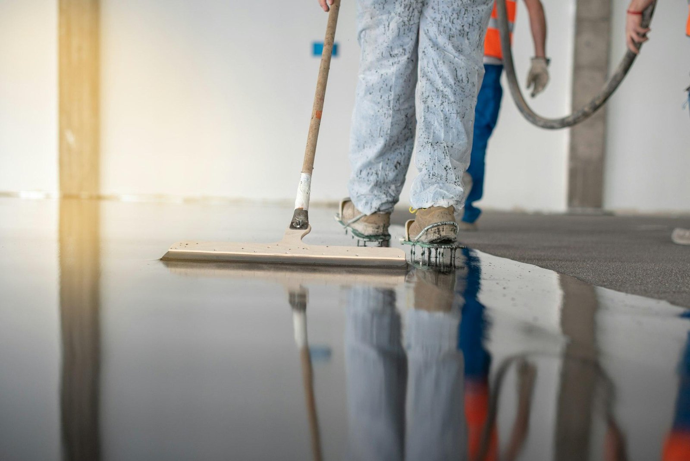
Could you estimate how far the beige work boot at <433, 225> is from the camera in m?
2.53 metres, roughly.
